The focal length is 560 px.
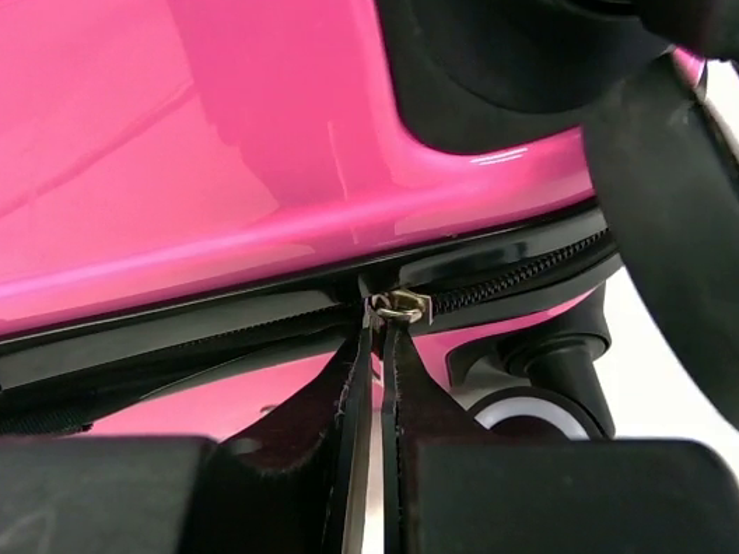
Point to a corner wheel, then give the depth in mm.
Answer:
(704,253), 82 mm

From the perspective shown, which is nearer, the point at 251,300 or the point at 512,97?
the point at 512,97

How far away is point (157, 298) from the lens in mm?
125

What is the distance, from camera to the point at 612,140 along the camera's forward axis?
9.3 cm

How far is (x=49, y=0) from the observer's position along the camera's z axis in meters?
0.077

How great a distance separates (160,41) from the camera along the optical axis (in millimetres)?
83

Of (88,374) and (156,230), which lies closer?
(156,230)

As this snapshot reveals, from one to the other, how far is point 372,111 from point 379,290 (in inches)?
1.94

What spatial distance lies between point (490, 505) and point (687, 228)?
2.75 inches

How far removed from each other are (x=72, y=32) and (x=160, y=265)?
49 millimetres

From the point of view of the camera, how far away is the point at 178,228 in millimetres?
112

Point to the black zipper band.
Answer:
[160, 330]

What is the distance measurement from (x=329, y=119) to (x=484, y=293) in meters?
0.065

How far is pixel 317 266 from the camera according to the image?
127 millimetres

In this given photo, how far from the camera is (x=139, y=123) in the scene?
0.092 meters

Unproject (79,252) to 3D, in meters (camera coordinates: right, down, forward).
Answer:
(-0.058, -0.005, 0.113)

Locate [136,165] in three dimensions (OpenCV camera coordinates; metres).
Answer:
(-0.041, -0.020, 0.098)

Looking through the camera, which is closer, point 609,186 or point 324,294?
point 609,186

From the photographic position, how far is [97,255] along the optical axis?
114 mm
